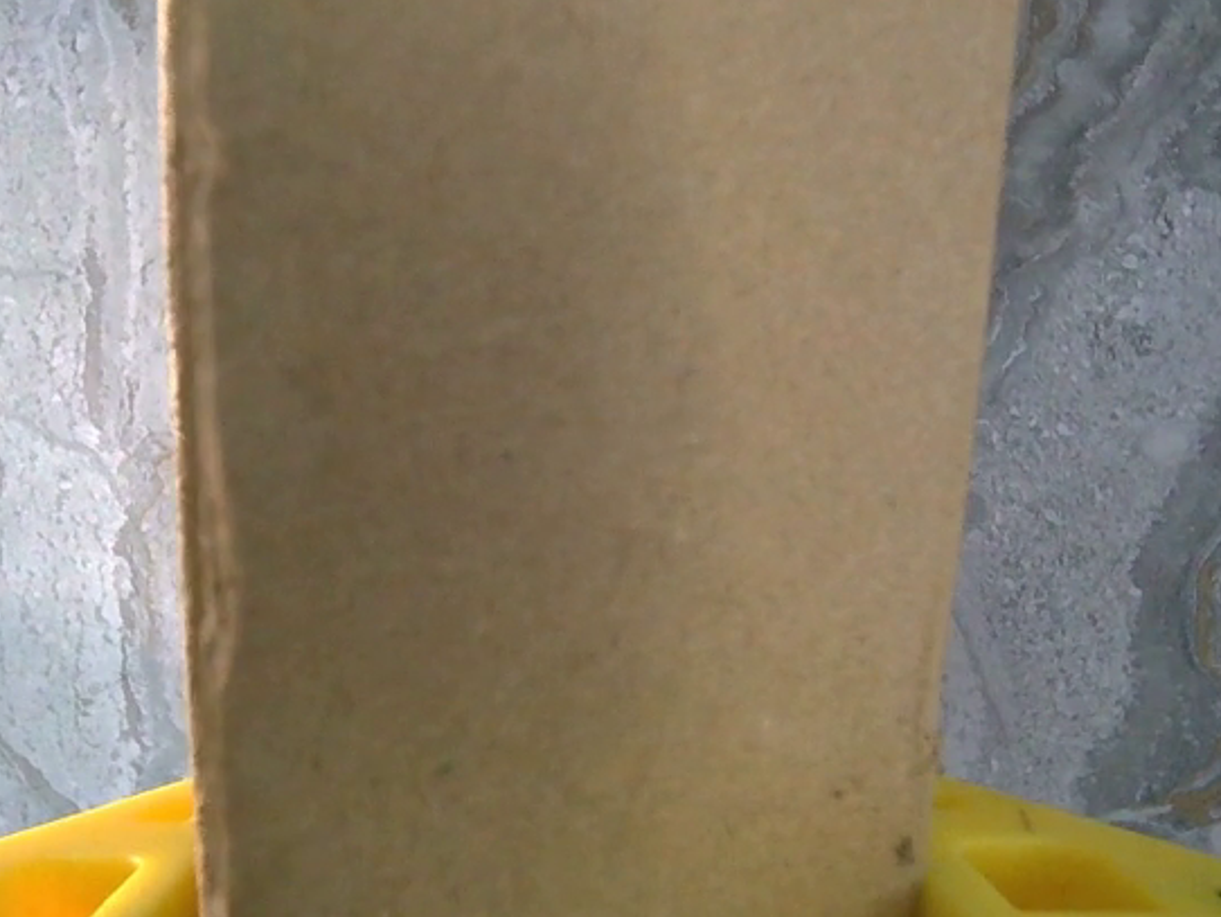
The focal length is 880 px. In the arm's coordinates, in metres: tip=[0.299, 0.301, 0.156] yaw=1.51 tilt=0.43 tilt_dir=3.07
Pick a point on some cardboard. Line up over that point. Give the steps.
Cardboard: pixel (584, 230)
Going straight down, the gripper lands at: (549, 800)
Error right in the image: about 0.003 m
Error up in the image: about 0.050 m
Image right, in the arm's axes = (cos(yaw), sin(yaw)) = (cos(1.51), sin(1.51)) = (0.061, 0.998)
Image up, in the arm's axes = (-sin(yaw), cos(yaw)) = (-0.998, 0.061)
Move = error right * image right + error up * image up = 0.003 * (0.061, 0.998) + 0.050 * (-0.998, 0.061) = (-0.050, 0.006) m
New position = tip + move = (0.299, 0.301) + (-0.050, 0.006) = (0.249, 0.307) m
Length of the move = sqrt((-0.050)^2 + 0.006^2) = 0.050 m
Lined up before the move (within 0.02 m)? 0.050 >= 0.02, so no
